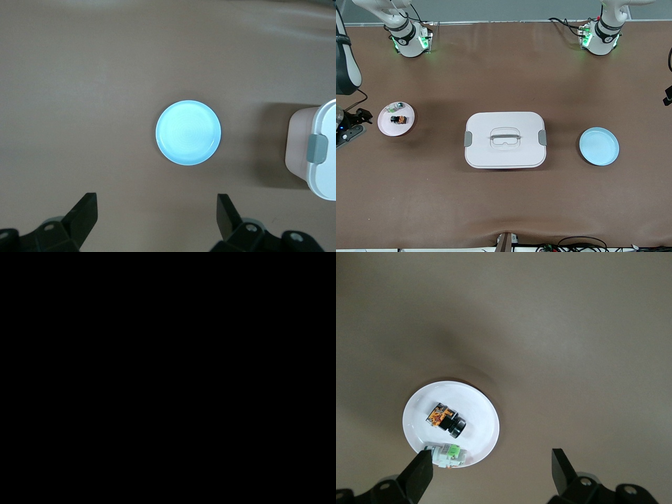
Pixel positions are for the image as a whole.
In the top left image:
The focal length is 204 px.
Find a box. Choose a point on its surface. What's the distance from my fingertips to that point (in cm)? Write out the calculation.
Where the fingertips would meet: at (157, 205), depth ≈ 16.4 cm
Box: at (315, 157), depth ≈ 45.3 cm
Ahead = object depth - fingertip depth = 45.3 - 16.4 = 28.9 cm
Right of the fingertips ≈ 33.7 cm
Down from the fingertips ≈ 0.4 cm
Distance = √(ahead² + right² + down²) = √(28.9² + 33.7² + 0.4²) = 44.4 cm
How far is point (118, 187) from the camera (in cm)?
60.3
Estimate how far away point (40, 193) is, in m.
0.597
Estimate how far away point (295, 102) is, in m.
0.600
